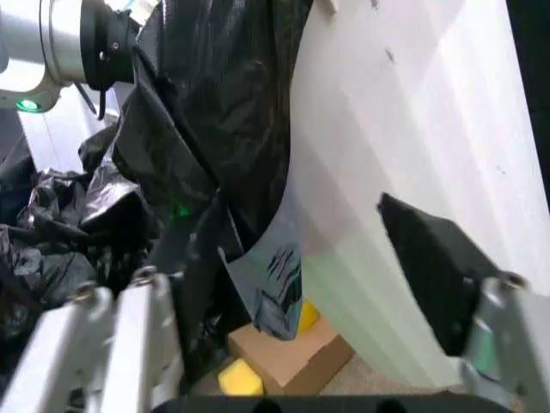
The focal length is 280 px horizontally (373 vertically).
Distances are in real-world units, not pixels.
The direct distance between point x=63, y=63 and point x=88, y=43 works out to 1.1 inches.
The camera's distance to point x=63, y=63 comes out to 10.3 inches.
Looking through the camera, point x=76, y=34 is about 10.1 inches away.
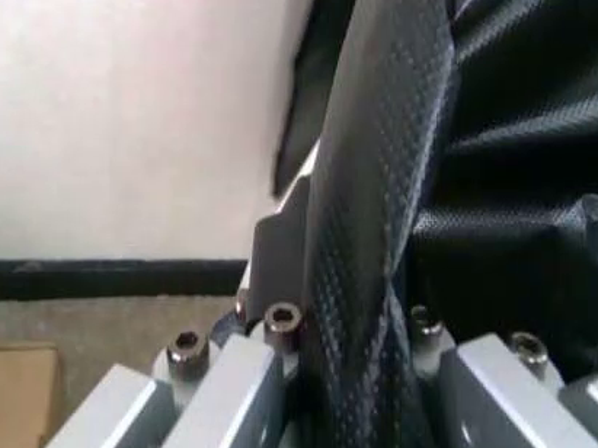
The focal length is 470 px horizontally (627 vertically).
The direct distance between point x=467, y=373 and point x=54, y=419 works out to 18.2 inches.
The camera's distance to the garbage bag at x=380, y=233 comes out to 3.5 inches.
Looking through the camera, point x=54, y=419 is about 17.4 inches away.
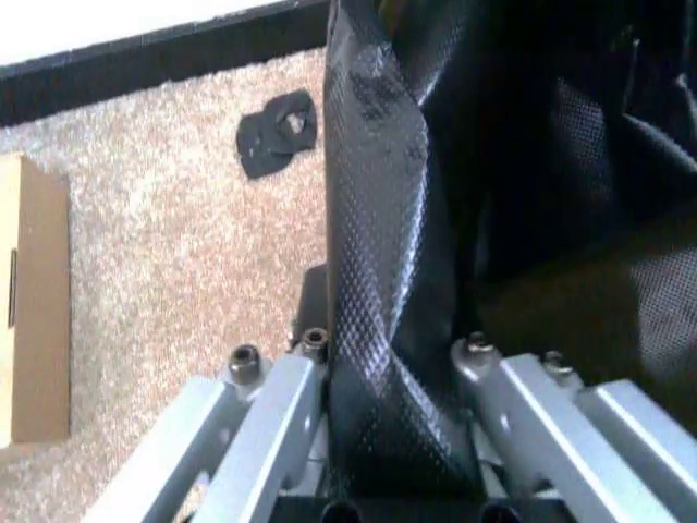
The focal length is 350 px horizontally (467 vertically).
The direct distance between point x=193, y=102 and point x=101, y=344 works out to 7.8 inches.
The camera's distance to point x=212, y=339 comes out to 12.4 inches.
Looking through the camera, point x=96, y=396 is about 11.8 inches away.
